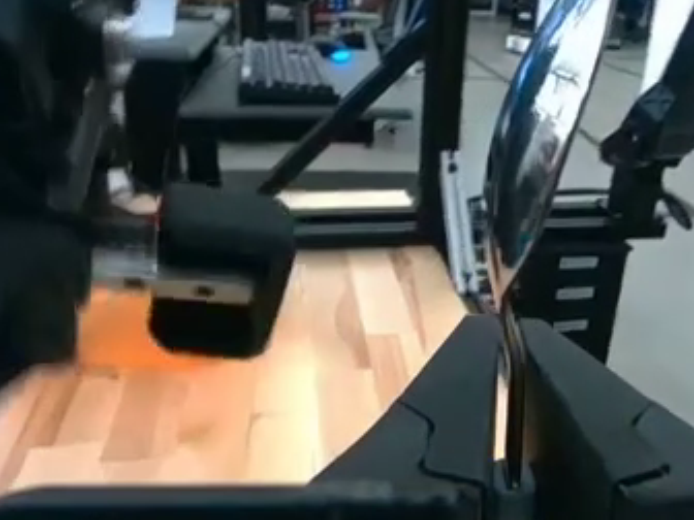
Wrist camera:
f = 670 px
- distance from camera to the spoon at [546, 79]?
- 0.091 metres
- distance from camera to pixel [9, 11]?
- 0.163 metres
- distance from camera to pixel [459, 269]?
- 0.650 metres
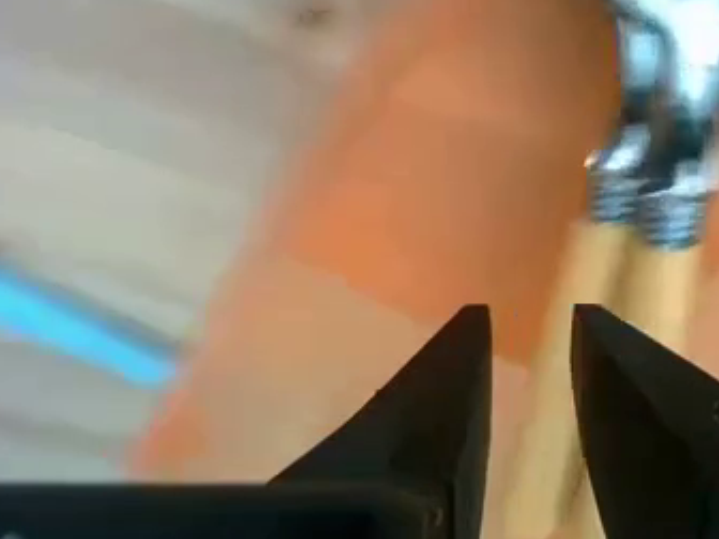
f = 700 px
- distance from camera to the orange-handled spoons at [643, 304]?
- 0.124 metres
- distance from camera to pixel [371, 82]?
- 0.147 metres
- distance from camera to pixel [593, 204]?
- 0.125 metres
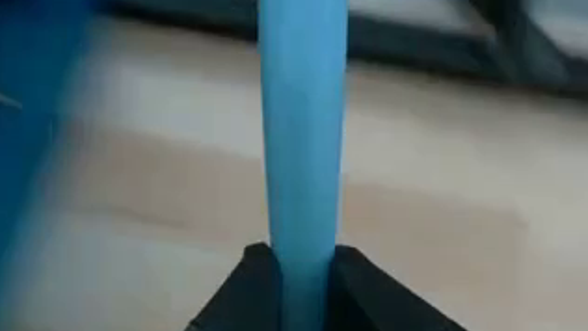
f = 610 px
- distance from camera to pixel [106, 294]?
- 0.229 metres
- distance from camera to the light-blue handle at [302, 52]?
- 0.091 metres
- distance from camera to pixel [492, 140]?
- 0.260 metres
